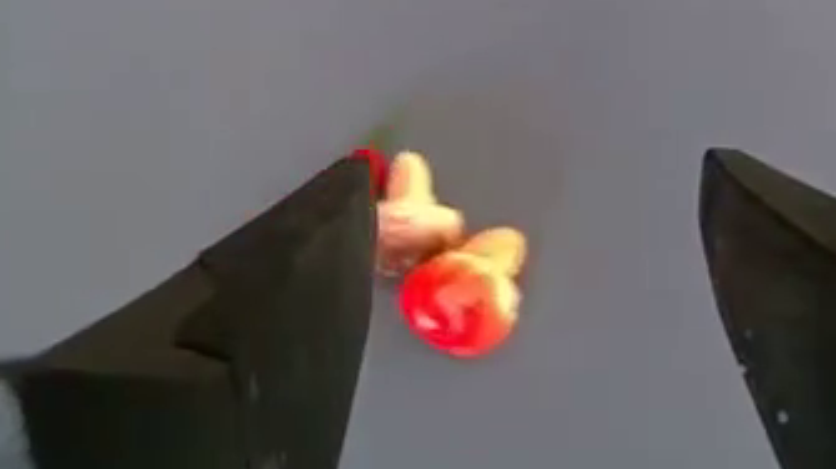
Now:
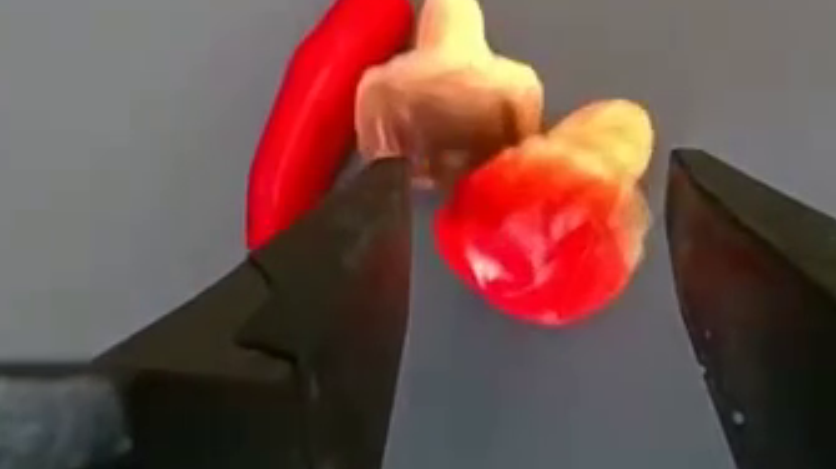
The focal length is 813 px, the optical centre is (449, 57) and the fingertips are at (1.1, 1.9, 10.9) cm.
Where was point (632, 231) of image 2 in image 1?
[509, 304]
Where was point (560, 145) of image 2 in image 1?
[467, 253]
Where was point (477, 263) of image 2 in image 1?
[419, 318]
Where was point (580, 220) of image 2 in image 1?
[478, 295]
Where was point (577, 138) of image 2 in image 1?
[477, 250]
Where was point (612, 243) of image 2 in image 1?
[497, 309]
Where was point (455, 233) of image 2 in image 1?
[405, 300]
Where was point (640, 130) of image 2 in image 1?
[515, 246]
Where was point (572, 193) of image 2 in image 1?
[474, 280]
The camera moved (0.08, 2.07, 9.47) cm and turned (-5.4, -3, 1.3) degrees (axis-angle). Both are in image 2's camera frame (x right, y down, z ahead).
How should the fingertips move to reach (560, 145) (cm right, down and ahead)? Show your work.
In image 1: (467, 253)
Lens distortion: small
Without the rotation = (467, 253) rotated by (5.4, 3, -1.3) degrees = (513, 173)
Disparity in x = 513 − 560 = -47 px
Pixels from centre = 513 − 449 = 64 px
Depth = (focal length × move right − pixels from centre × move ahead) / disparity = (813 × 0.08 − 64 × 9.47) / (-47) = (65.04 − 606.08) / (-47) = -541.04 / (-47) = 11.5 cm
Right of the camera = (x − centre x) × depth / focal length = (560 − 449) × 11.5 / 813 = 1.6 cm
Down from the camera = (y − centre y) × depth / focal length = (145 − 57) × 11.5 / 813 = 1.2 cm
Offset = (right, down, depth) − fingertips = (1.6, 1.2, 11.5) − (1.1, 1.9, 10.9) = (0.5, -0.7, 0.6) cm
Would the fingertips close on that exact spot? maybe
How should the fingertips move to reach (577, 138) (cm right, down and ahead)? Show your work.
In image 1: (477, 250)
Lens distortion: small
Without the rotation = (477, 250) rotated by (5.4, 3, -1.3) degrees = (522, 170)
Disparity in x = 522 − 577 = -55 px
Pixels from centre = 522 − 449 = 73 px
Depth = (focal length × move right − pixels from centre × move ahead) / disparity = (813 × 0.08 − 73 × 9.47) / (-55) = (65.04 − 691.31) / (-55) = -626.27 / (-55) = 11.4 cm
Right of the camera = (x − centre x) × depth / focal length = (577 − 449) × 11.4 / 813 = 1.8 cm
Down from the camera = (y − centre y) × depth / focal length = (138 − 57) × 11.4 / 813 = 1.1 cm
Offset = (right, down, depth) − fingertips = (1.8, 1.1, 11.4) − (1.1, 1.9, 10.9) = (0.7, -0.8, 0.5) cm
Would the fingertips close on that exact spot? maybe
